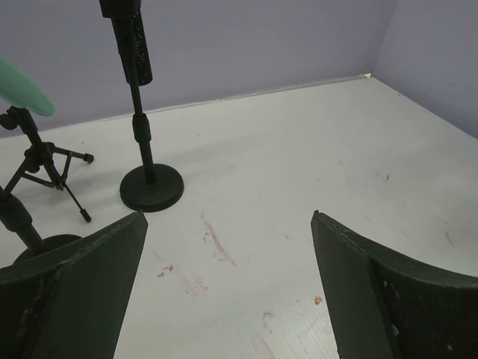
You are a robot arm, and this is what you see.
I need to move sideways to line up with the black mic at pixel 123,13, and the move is 120 mm left.
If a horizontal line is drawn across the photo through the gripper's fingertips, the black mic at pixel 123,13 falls above it.
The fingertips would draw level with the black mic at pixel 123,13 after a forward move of 259 mm.
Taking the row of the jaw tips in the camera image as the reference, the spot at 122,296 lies below it.
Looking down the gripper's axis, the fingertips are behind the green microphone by 168 mm.
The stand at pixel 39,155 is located 410 mm from the end effector's fingertips.
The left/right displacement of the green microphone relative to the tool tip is 209 mm left.
